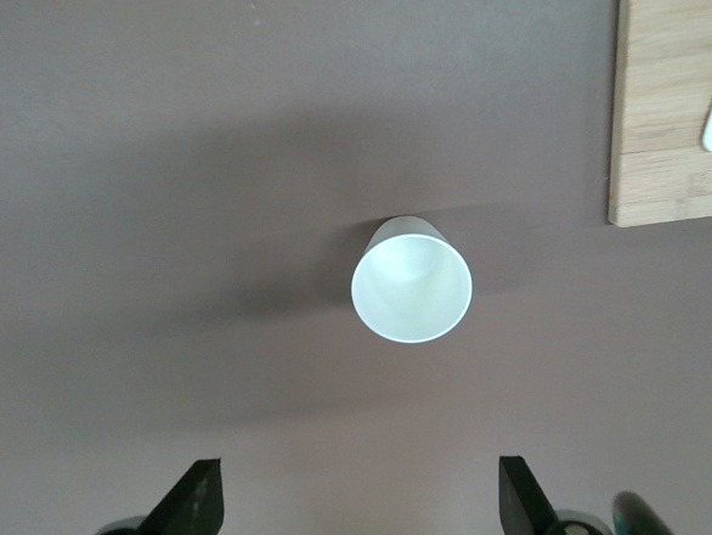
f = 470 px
Prompt: Seen in this image, does the wooden cutting board at (x=676, y=43) lie right or left of the gripper?
Response: right

Prompt: Image-space vertical direction needed to move the white cup onto the wooden cutting board at (x=676, y=43): up or down?
Response: up

Prompt: Direction check: does moving the white cup to the wooden cutting board at (x=676, y=43) mean going left or right in the image?
Response: right

